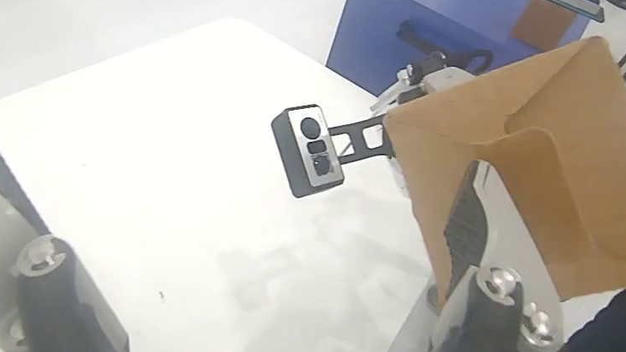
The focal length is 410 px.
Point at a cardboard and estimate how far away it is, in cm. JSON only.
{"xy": [555, 120], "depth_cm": 14.2}
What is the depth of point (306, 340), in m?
0.411
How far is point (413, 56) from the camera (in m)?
0.753
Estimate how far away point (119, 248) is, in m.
0.447
